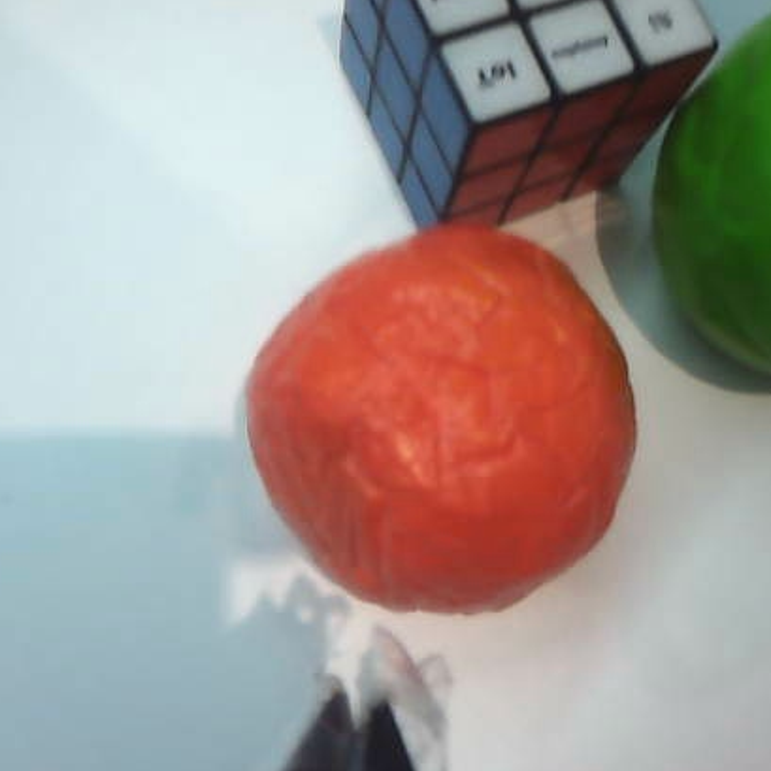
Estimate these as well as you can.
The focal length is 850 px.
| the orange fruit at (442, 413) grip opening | 6.5 cm |
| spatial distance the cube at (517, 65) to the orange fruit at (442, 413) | 7.4 cm |
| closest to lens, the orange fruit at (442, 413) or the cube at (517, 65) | The orange fruit |
